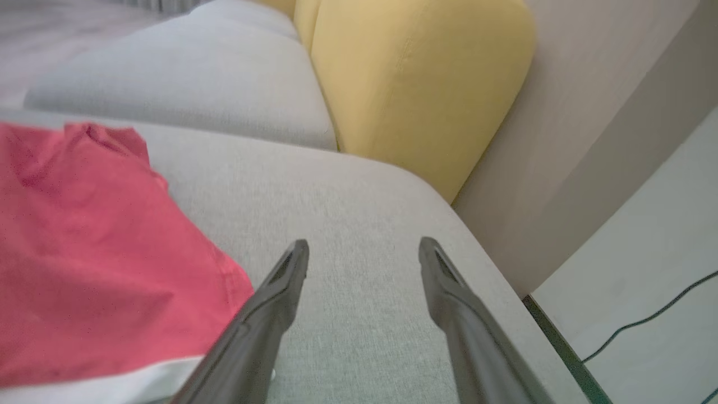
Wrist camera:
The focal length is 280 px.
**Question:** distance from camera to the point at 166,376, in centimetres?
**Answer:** 14.6 centimetres

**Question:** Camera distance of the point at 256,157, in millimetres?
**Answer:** 348 millimetres

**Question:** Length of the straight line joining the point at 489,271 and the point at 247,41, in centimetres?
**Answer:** 100.6 centimetres

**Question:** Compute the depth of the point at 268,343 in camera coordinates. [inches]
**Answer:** 3.0 inches

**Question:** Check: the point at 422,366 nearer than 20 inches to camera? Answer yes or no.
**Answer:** yes

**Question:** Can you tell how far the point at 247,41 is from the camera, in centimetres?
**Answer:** 88.8 centimetres

